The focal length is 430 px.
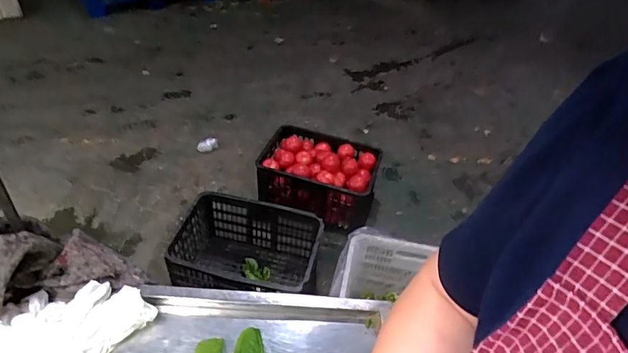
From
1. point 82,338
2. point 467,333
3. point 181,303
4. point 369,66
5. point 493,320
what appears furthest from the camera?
point 369,66

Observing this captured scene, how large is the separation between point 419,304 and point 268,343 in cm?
29.3

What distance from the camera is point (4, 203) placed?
1.814ft

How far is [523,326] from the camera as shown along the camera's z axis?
207mm

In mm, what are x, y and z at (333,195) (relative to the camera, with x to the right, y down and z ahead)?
(75, 75, 1662)

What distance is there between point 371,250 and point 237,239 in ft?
1.803

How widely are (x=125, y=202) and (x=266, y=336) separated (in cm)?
140.2

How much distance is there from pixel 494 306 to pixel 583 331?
80 mm

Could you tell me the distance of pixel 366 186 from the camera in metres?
1.738

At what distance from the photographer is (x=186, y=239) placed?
4.930 ft

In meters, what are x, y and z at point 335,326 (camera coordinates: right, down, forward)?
(0.032, 0.221, 0.629)

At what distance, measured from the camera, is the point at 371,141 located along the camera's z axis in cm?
224.7

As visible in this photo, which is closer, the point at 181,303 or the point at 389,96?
the point at 181,303

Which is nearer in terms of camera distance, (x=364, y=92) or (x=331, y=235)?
(x=331, y=235)

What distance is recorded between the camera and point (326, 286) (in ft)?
5.073

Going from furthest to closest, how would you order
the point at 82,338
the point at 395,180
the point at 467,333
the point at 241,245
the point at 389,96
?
the point at 389,96
the point at 395,180
the point at 241,245
the point at 82,338
the point at 467,333

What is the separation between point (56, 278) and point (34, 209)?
148.2cm

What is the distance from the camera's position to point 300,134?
73.99 inches

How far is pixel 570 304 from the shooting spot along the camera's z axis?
0.191m

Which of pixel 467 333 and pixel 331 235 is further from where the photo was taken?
pixel 331 235

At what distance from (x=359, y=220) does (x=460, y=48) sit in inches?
58.91

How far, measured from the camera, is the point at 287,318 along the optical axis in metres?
0.633

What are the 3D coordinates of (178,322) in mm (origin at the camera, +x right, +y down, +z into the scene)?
(-191, 206, 607)
